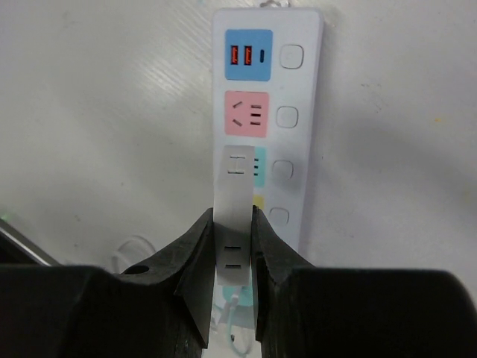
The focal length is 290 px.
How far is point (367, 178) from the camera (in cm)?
25.0
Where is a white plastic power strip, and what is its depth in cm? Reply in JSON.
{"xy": [265, 59], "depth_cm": 20.5}
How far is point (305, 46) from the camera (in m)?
0.197
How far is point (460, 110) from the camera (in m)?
0.216
